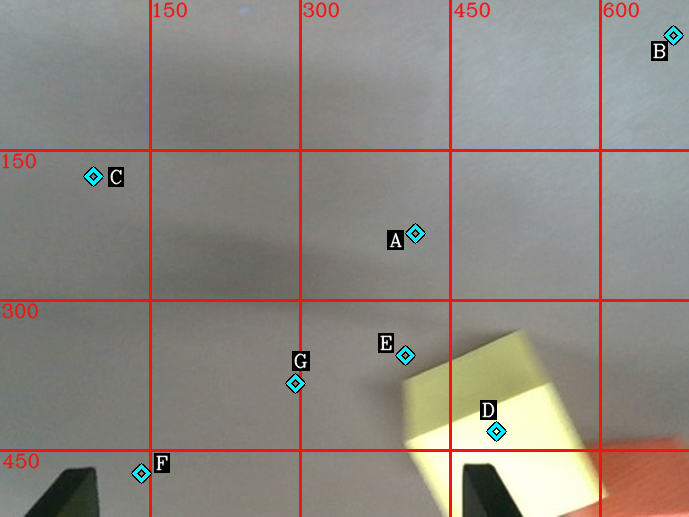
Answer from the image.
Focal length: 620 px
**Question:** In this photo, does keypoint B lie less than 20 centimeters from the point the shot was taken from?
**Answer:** no

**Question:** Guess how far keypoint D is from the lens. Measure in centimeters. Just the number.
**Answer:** 26.8

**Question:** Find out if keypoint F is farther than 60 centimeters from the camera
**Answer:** no

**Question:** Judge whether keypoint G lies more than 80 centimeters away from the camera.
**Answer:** no

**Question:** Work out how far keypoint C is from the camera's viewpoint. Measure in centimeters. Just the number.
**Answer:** 30.9

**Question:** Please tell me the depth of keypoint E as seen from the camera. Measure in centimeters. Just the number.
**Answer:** 32.2

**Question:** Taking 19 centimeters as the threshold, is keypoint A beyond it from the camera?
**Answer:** yes

